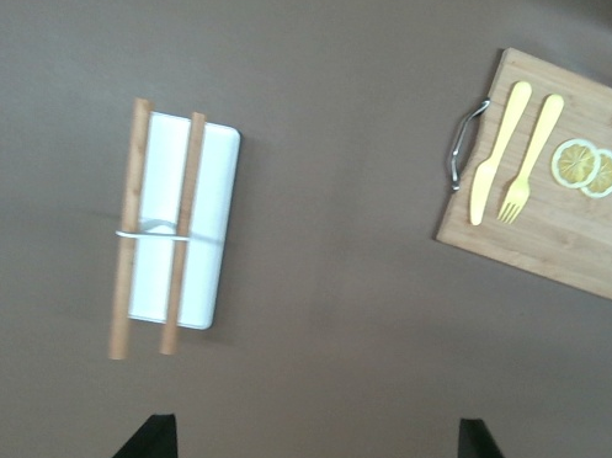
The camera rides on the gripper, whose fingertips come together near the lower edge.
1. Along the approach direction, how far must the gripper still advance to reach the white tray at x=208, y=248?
roughly 0.399 m
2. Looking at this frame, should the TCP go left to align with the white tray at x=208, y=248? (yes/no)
yes
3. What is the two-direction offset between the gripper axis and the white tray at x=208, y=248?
left 0.154 m, then up 0.047 m
